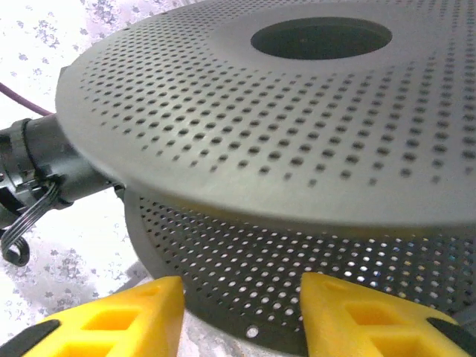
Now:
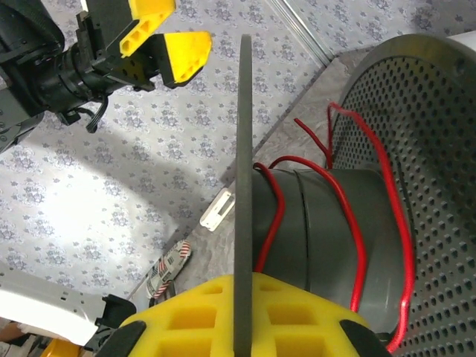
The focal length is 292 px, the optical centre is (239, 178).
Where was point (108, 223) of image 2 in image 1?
out of view
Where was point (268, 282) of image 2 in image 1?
on the gripper
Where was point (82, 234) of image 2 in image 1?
out of view
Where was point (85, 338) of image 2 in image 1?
out of view
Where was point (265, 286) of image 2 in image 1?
on the gripper
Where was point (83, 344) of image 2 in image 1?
out of view
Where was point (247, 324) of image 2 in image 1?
on the gripper
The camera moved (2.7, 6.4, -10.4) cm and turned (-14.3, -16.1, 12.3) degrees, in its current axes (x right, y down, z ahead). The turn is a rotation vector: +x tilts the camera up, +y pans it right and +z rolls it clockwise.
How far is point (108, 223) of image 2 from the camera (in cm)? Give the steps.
In image 1: out of view, so can't triangulate
Depth by eye ≈ 76.7 cm
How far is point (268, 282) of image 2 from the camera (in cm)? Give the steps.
In image 1: it moves with the camera, so can't triangulate
Depth by eye ≈ 8.3 cm
